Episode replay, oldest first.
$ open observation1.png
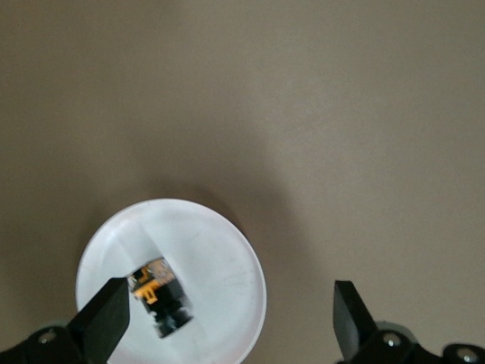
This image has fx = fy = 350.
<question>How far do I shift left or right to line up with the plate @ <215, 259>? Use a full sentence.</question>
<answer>Taken left-right from the claw, the plate @ <215, 259> is located 0.030 metres to the left.</answer>
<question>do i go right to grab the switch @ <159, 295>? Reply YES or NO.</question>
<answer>NO</answer>
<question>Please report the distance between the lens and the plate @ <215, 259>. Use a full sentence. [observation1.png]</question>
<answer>The estimated depth of the plate @ <215, 259> from the camera is 0.347 metres.</answer>
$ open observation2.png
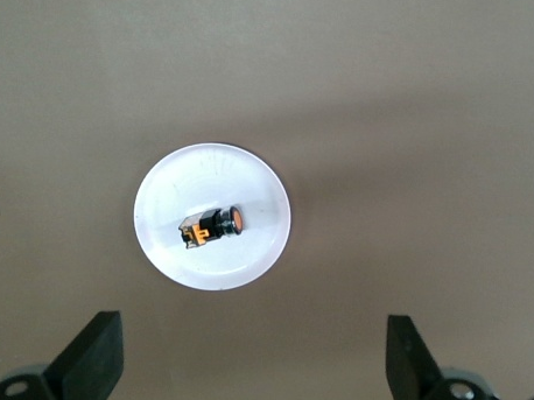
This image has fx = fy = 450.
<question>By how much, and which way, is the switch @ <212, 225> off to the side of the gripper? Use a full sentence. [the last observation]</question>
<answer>Compared with the fingertips, the switch @ <212, 225> sits off to the side by 0.073 metres to the left.</answer>
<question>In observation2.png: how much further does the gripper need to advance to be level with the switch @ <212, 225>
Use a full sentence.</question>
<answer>For the fingertips to be even with the switch @ <212, 225>, the arm must advance 0.351 metres.</answer>
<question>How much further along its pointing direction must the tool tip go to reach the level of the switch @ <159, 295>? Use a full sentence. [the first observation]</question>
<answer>Looking down the gripper's axis, the fingertips are behind the switch @ <159, 295> by 0.144 metres.</answer>
